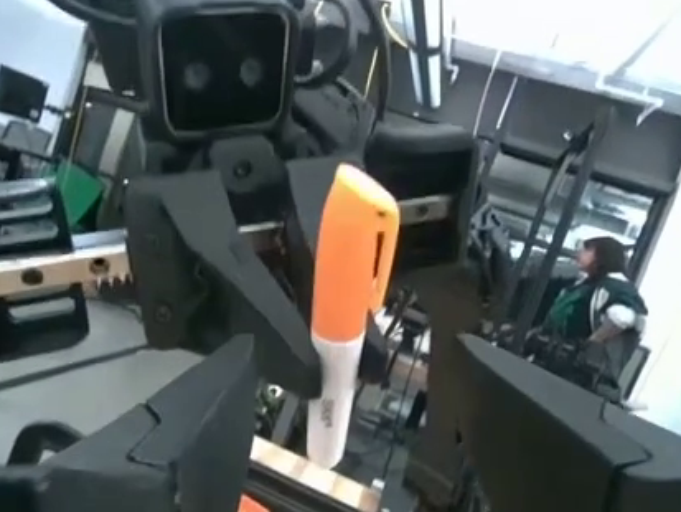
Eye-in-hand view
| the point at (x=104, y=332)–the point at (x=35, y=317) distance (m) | 3.82 |
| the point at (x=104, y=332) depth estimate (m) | 3.63 |
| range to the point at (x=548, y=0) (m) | 3.80 |
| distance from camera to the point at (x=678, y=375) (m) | 4.20 |
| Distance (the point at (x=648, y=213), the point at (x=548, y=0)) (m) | 1.90 |
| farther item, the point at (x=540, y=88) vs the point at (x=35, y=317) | point at (x=540, y=88) |
